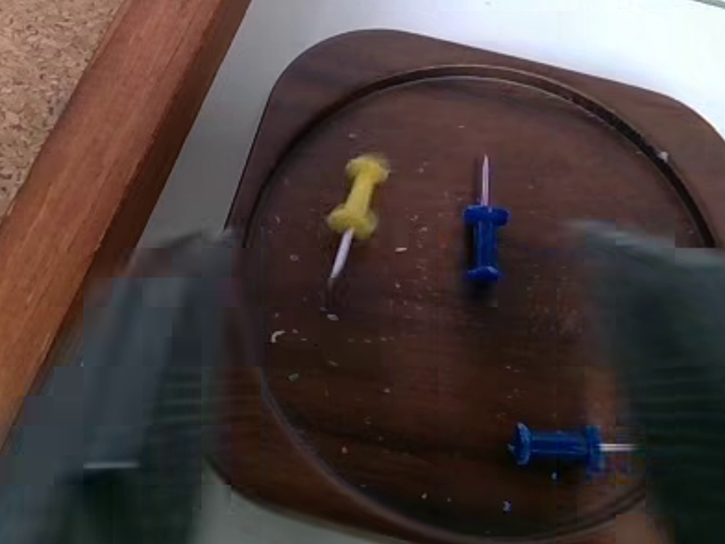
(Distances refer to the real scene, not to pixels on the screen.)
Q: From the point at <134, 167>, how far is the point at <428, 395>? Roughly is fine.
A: 0.07 m
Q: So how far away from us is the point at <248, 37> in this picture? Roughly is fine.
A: 0.15 m
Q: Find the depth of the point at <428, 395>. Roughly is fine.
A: 0.14 m
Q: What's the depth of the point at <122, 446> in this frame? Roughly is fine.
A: 0.06 m
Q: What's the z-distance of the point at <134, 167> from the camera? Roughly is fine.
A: 0.13 m
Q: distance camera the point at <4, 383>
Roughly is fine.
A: 0.11 m
